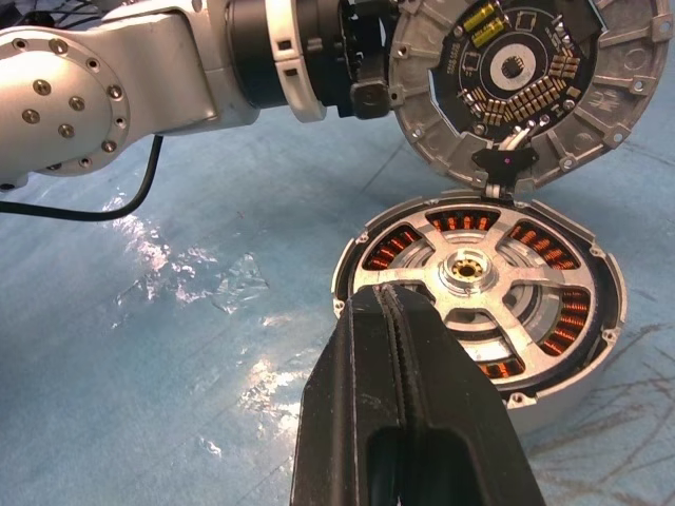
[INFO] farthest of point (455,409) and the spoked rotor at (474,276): The spoked rotor at (474,276).
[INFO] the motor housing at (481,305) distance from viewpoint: 13.5 centimetres.
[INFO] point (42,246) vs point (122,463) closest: Point (122,463).
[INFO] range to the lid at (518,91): 15.3 centimetres.
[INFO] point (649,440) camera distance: 13.8 centimetres.
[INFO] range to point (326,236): 23.2 centimetres.
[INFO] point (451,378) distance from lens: 6.6 centimetres.
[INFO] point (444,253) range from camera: 15.1 centimetres.
